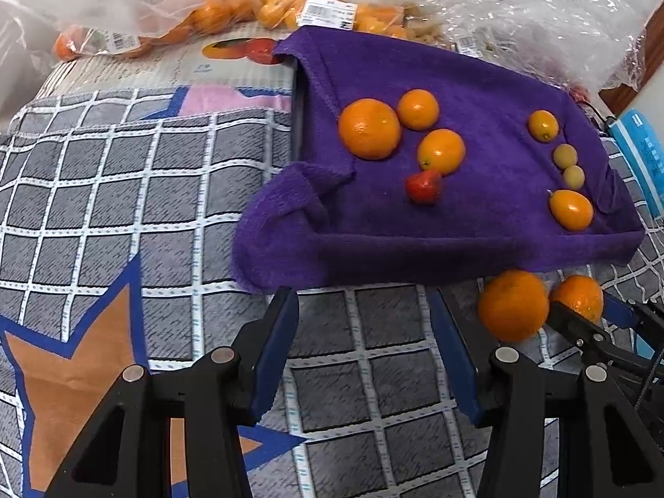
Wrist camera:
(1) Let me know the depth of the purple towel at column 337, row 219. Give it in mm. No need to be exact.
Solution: 181 mm
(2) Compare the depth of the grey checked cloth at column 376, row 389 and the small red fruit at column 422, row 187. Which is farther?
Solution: the small red fruit
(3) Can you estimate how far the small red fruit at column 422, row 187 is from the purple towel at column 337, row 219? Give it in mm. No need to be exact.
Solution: 55 mm
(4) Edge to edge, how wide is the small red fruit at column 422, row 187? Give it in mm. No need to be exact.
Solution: 22 mm
